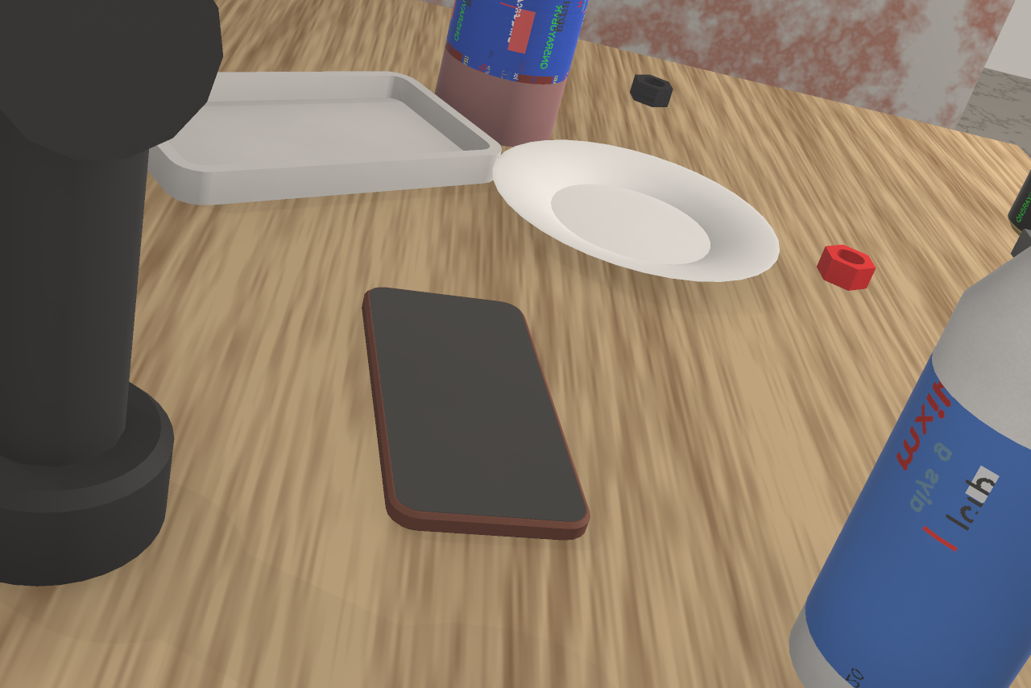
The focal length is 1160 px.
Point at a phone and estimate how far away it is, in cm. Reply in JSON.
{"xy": [466, 420], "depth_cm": 43.1}
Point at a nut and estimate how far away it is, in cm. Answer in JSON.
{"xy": [651, 90], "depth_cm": 81.3}
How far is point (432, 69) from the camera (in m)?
0.773
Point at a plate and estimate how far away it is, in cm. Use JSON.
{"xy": [635, 210], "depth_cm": 64.6}
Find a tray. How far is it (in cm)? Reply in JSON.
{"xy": [316, 131], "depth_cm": 63.3}
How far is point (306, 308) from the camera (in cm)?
48.5
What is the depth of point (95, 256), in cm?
29.0
